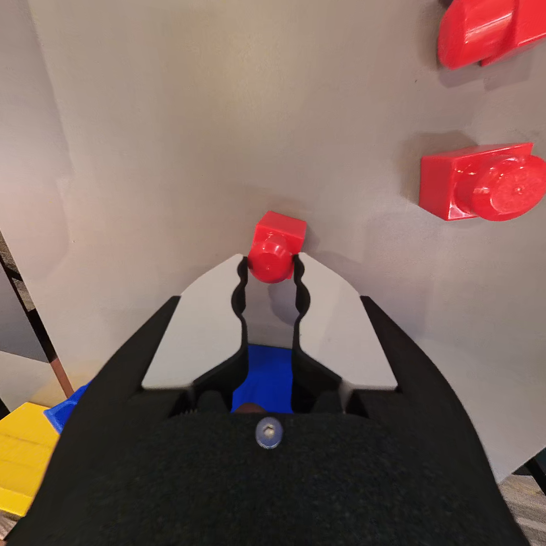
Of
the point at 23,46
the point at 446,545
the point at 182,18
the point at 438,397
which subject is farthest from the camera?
the point at 23,46

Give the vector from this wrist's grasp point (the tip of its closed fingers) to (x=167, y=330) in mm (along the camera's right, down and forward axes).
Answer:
(-35, 29, -65)

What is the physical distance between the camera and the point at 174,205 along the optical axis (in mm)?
188

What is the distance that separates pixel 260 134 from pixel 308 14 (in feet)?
0.202

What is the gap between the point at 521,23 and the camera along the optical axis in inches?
3.61

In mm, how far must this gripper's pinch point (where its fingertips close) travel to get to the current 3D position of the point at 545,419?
303

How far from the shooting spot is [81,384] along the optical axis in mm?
340

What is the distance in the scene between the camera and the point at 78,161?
0.186 meters

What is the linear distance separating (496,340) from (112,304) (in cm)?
36.9

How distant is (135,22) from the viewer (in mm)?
139

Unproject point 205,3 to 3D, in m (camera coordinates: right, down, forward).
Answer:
(-0.038, -0.152, 0.129)

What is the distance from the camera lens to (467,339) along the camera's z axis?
193 mm

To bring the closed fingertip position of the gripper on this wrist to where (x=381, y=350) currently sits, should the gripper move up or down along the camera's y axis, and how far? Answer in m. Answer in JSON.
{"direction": "down", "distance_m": 0.034}

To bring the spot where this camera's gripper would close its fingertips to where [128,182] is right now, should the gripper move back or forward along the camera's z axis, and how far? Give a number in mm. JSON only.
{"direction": "forward", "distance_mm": 43}

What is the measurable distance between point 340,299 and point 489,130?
14.0cm

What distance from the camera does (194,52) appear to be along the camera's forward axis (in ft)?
0.461

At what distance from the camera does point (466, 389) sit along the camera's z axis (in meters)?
0.217

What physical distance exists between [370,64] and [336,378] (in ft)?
0.538

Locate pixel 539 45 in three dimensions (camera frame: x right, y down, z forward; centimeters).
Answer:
(13.2, -11.3, 11.4)

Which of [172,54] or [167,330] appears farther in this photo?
[172,54]

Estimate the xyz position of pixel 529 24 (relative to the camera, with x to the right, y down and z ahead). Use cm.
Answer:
(10.2, -9.9, 9.1)

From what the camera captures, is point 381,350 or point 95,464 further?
point 381,350

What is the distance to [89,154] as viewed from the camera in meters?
0.182

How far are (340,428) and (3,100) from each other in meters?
0.302

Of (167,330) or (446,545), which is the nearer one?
(446,545)

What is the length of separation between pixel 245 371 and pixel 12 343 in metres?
0.444

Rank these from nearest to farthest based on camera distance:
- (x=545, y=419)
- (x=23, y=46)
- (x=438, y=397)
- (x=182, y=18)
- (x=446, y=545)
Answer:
(x=446, y=545), (x=438, y=397), (x=182, y=18), (x=23, y=46), (x=545, y=419)
